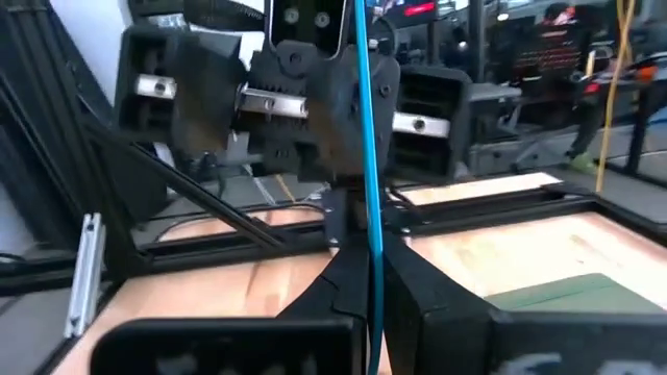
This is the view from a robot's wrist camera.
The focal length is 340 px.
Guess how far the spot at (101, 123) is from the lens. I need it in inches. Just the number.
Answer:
16.3
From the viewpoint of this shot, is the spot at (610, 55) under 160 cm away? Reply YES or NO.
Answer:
NO
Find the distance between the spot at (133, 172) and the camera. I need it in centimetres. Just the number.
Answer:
46.5
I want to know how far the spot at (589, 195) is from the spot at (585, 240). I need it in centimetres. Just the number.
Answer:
12.3
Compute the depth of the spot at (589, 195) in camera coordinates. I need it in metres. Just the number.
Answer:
0.543
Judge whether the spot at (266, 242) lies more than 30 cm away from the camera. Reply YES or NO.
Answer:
YES
